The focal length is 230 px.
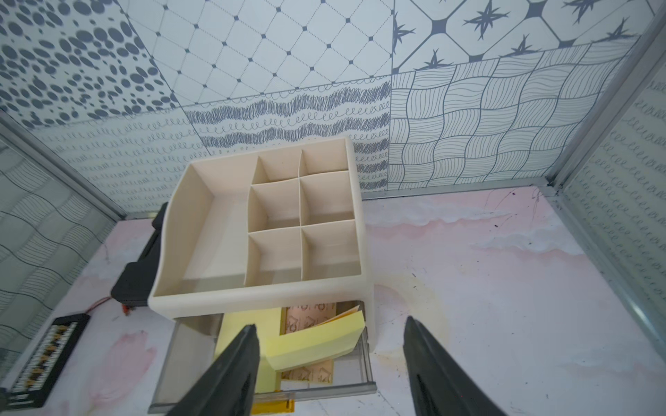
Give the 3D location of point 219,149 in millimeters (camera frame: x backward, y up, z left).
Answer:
(-537, 116, 253)

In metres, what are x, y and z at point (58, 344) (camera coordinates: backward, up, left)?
(-0.451, -0.254, 0.525)

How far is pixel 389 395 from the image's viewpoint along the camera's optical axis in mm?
344

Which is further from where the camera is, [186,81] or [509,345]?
[186,81]

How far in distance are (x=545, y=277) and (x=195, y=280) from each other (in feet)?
1.805

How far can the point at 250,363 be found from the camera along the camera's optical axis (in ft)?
0.267

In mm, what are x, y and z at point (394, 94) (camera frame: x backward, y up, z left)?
(-436, 190, -121)

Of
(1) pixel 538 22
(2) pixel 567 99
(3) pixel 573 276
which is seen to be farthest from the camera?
(2) pixel 567 99

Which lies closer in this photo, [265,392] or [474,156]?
[265,392]

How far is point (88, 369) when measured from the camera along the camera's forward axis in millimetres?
431

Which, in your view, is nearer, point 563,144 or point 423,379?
point 423,379

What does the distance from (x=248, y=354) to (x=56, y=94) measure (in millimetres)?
677

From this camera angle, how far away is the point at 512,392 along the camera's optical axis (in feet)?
1.067

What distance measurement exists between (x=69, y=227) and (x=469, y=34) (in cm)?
97.1

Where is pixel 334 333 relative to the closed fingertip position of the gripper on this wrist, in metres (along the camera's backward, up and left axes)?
(-0.082, -0.041, -0.004)

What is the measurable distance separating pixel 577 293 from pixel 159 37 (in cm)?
79.8

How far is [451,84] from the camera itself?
16.56 inches

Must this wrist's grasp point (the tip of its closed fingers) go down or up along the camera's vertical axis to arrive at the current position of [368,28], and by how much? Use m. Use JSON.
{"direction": "up", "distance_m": 0.306}

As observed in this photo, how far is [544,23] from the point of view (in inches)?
14.02

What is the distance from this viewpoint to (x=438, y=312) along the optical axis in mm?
402

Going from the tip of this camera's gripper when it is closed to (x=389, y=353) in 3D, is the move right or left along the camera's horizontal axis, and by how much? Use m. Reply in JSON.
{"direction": "right", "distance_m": 0.096}

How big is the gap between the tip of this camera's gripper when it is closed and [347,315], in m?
0.096

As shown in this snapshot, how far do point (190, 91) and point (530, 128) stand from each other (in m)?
0.680

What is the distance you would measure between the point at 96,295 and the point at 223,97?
508 millimetres

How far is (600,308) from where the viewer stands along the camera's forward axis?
1.217 feet

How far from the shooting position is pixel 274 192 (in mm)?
255

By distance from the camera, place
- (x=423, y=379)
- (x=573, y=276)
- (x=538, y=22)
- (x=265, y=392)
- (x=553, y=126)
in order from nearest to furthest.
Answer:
(x=423, y=379) < (x=265, y=392) < (x=538, y=22) < (x=573, y=276) < (x=553, y=126)
